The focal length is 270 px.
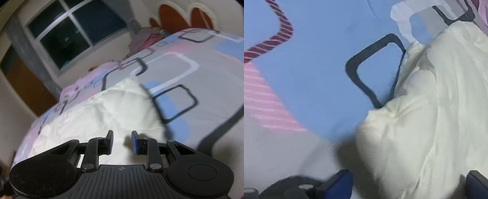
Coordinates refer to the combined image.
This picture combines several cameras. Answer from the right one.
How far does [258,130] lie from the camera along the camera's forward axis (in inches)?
5.68

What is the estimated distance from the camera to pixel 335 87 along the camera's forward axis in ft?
0.655

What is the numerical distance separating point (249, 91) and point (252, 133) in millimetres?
26

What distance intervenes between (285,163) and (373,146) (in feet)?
0.176

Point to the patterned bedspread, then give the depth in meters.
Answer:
[275, 13], 0.195 meters

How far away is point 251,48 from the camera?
16.8 centimetres

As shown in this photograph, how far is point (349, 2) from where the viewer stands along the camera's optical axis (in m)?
0.270

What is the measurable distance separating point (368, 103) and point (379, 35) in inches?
3.68

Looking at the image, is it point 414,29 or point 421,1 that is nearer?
point 414,29

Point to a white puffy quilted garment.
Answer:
(464, 113)

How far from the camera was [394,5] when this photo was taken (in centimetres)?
33.6

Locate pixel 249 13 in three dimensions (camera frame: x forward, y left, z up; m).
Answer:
(0.178, 0.089, 0.063)

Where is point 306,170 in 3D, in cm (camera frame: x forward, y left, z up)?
(15.1, 3.6, -4.1)

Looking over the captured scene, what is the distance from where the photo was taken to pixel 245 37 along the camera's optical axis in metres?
0.167

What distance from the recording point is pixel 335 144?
0.572ft

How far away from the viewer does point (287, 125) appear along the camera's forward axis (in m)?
0.158

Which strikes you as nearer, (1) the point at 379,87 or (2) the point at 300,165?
(2) the point at 300,165

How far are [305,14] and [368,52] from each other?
0.069 m
